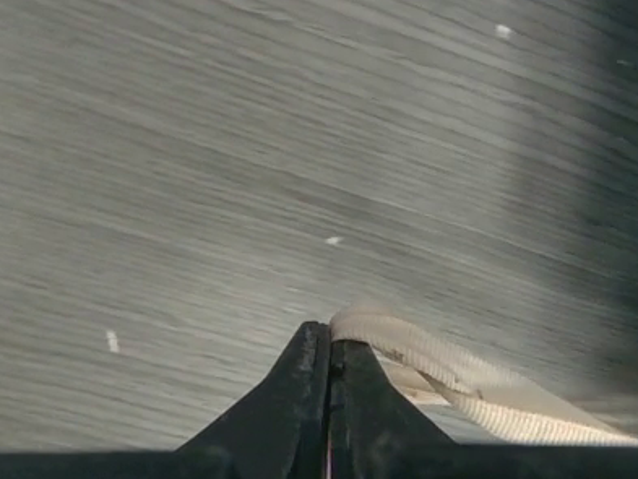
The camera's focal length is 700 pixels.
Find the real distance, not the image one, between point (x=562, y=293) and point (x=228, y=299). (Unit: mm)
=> approximately 102 millimeters
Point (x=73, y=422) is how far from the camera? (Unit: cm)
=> approximately 20.9 centimeters
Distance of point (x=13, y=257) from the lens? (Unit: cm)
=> approximately 19.1 centimeters
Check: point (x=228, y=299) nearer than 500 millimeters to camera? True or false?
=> true
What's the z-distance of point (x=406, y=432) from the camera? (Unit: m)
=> approximately 0.087 meters
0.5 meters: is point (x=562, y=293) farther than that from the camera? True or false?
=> false
